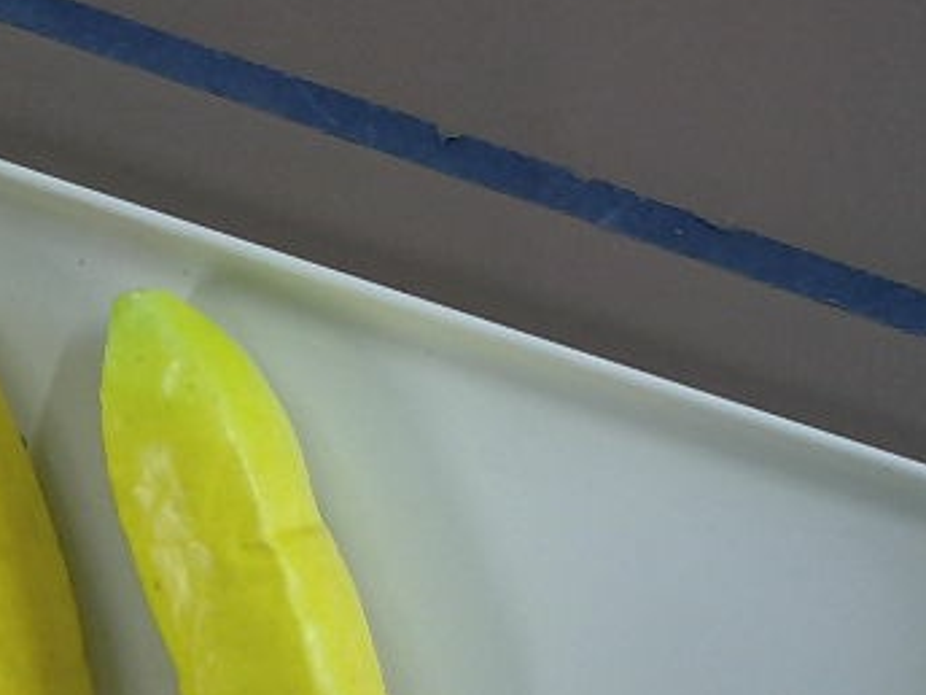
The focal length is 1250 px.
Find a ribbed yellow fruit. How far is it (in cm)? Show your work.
Position in the image: (248, 585)
Opposite edges: (148, 600), (335, 546)
Size in the image = √((335 − 148)² + (600 − 546)²) = 195 px
Physical size ≈ 3.7 cm
Distance = focal length × physical size / size in the image = 1250 × 3.7 / 195 = 23.7 cm
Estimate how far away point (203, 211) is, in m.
0.28
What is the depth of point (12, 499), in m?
0.25
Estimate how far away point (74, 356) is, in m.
0.27
